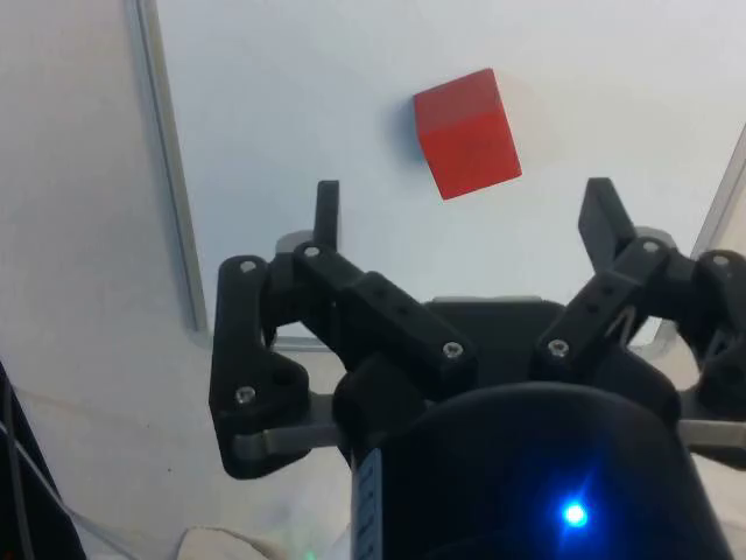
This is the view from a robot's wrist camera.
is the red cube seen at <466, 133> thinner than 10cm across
Yes.
